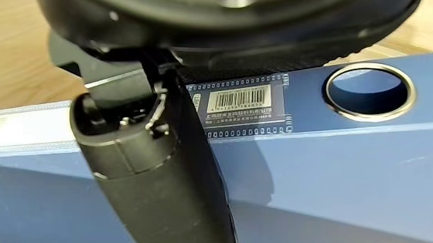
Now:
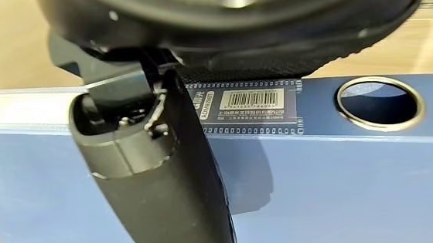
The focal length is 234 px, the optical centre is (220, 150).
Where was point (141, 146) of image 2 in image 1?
moved
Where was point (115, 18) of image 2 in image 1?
on the gripper
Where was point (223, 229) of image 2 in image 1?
on the gripper
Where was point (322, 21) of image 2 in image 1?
on the gripper
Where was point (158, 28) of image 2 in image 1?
on the gripper
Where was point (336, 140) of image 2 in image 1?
moved
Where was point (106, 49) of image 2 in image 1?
on the gripper
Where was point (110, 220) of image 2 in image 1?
hidden
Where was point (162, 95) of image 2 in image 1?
on the gripper
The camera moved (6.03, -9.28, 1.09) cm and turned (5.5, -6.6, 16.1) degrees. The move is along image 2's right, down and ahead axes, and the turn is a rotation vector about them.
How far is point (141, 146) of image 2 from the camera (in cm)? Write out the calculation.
Same point in image 1: it moved, so can't triangulate
Depth ≈ 5.2 cm
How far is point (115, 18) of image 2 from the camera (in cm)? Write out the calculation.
Same point in image 1: it moves with the camera, so can't triangulate
Depth ≈ 4.6 cm
